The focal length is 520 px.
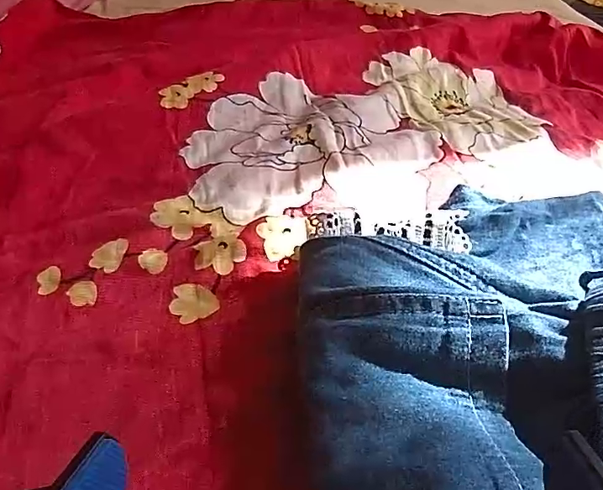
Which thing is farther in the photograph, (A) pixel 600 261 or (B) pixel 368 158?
(B) pixel 368 158

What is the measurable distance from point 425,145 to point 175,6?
483 mm

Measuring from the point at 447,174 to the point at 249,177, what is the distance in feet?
0.380

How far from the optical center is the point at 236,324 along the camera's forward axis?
217 mm

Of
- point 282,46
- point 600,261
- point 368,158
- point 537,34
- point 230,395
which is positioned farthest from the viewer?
point 537,34

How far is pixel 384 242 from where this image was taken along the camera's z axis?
0.673 feet

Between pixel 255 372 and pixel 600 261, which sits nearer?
pixel 255 372

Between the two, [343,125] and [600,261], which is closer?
[600,261]

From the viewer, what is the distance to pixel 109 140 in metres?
0.309

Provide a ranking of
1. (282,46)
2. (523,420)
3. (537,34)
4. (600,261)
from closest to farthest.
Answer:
1. (523,420)
2. (600,261)
3. (282,46)
4. (537,34)

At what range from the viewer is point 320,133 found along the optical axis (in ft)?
1.049

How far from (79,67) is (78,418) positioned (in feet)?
1.121

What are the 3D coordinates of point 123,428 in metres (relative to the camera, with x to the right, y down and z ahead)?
(-0.068, 0.067, 0.177)

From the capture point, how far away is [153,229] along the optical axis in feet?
0.834

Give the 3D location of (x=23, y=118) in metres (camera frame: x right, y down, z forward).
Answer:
(-0.204, -0.097, 0.334)

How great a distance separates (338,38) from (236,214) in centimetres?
23.3

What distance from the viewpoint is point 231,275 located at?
0.774 feet

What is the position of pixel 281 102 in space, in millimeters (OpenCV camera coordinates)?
(-15, -101, 358)

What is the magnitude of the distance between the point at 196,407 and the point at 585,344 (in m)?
0.146

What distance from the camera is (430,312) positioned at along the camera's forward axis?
17.5cm

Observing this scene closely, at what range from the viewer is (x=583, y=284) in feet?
0.670

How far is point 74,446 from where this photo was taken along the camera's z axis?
17.0 cm

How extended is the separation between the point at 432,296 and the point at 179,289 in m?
0.113
